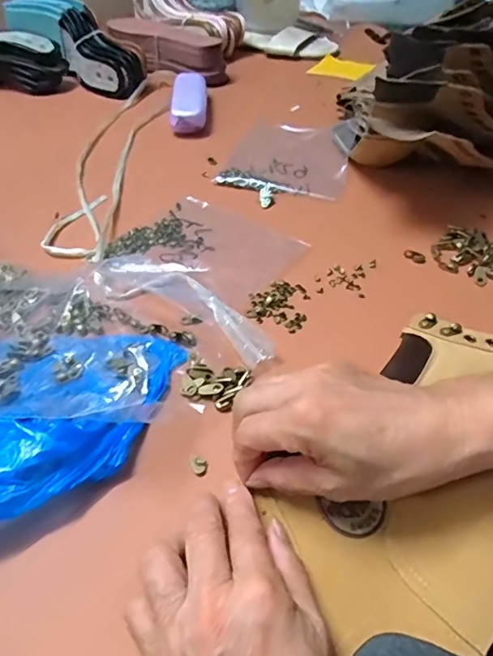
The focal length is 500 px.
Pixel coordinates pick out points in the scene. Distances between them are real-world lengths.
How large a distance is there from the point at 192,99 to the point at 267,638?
616 mm

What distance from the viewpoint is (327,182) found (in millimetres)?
546

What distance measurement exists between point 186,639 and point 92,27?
831 mm

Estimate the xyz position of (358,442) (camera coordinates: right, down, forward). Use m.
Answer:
(0.053, 0.054, 0.236)

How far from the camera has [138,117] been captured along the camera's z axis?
671 mm

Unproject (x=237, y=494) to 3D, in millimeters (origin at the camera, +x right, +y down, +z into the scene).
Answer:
(-5, 92, 277)

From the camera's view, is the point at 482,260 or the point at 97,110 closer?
the point at 482,260

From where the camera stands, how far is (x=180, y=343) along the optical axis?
0.380 m

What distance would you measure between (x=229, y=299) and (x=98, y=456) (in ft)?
0.565

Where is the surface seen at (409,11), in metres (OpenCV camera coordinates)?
(0.296, -0.574, 0.906)

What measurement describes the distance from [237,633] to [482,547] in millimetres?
140

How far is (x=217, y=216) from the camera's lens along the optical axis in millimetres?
509

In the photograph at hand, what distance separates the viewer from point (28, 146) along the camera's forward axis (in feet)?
2.051

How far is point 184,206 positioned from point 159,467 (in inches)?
12.00

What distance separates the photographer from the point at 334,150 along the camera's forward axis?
23.11 inches

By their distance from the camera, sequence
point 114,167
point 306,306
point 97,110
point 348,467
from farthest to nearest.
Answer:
point 97,110, point 114,167, point 306,306, point 348,467

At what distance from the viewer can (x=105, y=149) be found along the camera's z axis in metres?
0.609

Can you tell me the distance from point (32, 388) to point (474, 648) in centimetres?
30.2

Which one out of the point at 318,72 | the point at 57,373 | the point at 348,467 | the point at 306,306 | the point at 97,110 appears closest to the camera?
the point at 348,467

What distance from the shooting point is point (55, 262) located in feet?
1.489

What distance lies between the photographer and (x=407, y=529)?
0.275m

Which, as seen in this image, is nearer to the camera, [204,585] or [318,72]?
[204,585]

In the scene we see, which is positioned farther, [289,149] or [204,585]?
[289,149]
